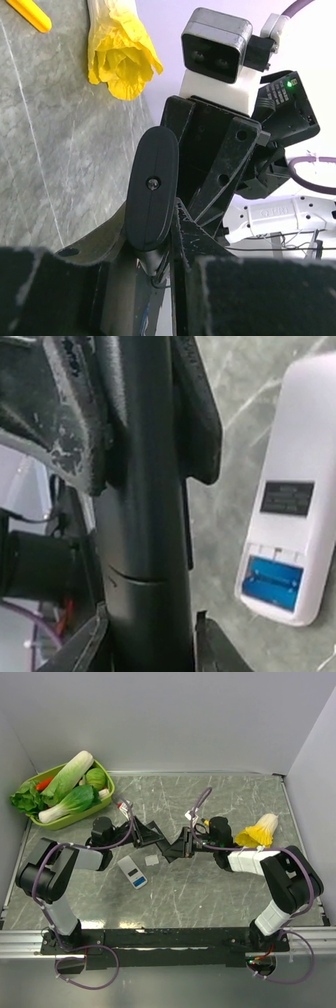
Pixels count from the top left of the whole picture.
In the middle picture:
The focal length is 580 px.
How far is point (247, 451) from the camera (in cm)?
35.3
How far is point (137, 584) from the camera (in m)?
0.118
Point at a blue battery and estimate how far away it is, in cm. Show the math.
Position in the image: (280, 584)
Edges: (267, 601), (276, 563)
Apparent span = √((276 − 267)² + (601 − 563)²) = 39 px
True span ≈ 2.0 cm
Distance from the camera = focal length × true span / apparent span = 580 × 2.0 / 39 = 29.7 cm
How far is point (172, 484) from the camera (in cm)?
11.0
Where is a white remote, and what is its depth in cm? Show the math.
Position in the image: (321, 430)
Edges: (272, 620), (335, 352)
Apparent span = √((335 − 272)² + (620 − 352)²) = 275 px
True span ≈ 13.2 cm
Distance from the camera = focal length × true span / apparent span = 580 × 13.2 / 275 = 27.8 cm
